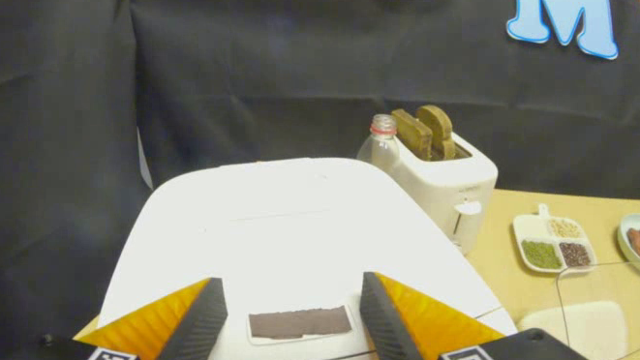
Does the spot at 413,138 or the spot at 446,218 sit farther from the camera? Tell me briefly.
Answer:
The spot at 413,138, it's more distant.
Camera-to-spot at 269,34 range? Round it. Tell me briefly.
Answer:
About 63 cm from the camera.
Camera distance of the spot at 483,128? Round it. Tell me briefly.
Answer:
66 cm.
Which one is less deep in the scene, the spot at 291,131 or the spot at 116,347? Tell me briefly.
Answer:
The spot at 116,347, by the look of it.
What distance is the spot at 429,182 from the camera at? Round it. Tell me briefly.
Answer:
38 cm.
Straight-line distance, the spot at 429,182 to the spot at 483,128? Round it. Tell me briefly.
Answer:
Roughly 41 cm in a straight line.
